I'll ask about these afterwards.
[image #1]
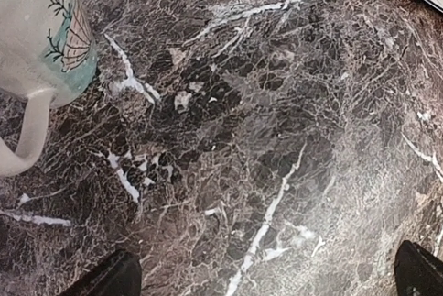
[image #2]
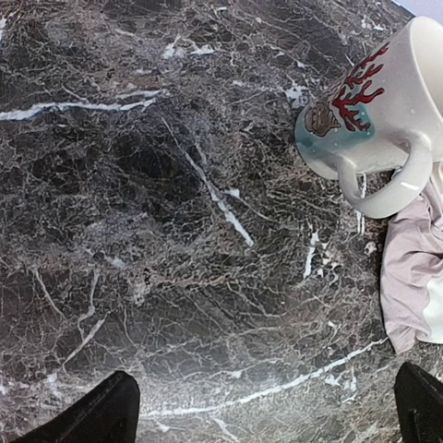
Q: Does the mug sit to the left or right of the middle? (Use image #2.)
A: Right.
